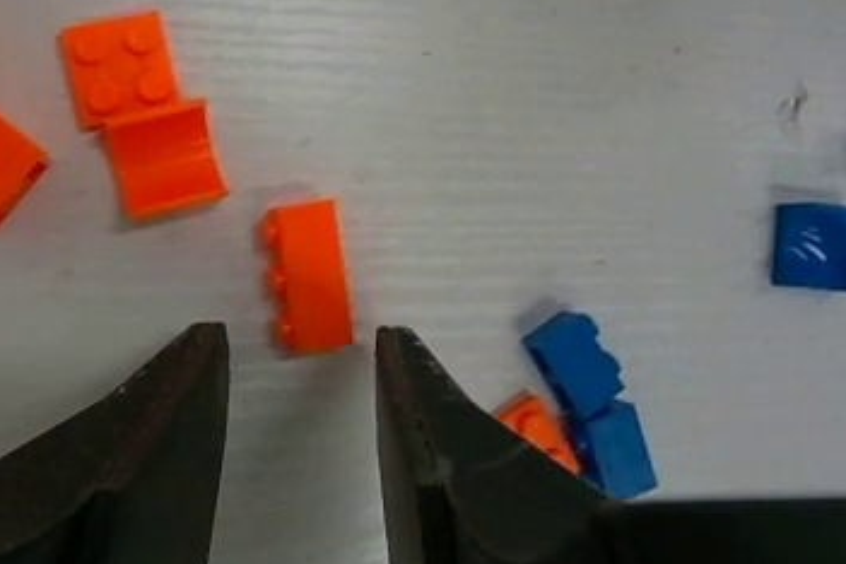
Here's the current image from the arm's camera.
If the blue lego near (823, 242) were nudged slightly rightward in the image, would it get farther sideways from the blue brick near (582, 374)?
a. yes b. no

a.

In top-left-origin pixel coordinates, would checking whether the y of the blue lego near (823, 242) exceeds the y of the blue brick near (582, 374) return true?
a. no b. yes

a.

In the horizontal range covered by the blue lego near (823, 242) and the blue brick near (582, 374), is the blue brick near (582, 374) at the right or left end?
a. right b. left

b.

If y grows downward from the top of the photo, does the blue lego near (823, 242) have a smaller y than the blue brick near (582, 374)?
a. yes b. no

a.

